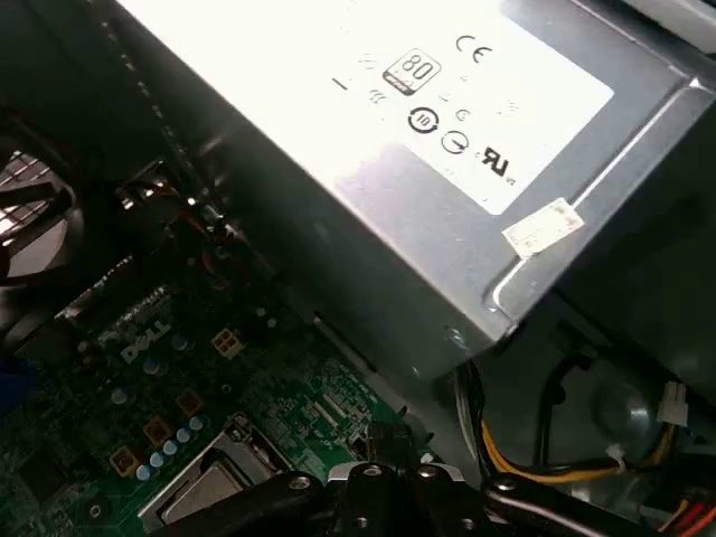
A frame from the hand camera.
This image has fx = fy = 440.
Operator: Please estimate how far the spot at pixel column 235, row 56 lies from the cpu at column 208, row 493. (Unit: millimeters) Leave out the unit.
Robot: 175
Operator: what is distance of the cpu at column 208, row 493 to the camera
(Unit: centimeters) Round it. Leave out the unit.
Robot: 19
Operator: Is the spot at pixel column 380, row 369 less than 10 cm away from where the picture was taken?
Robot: nope
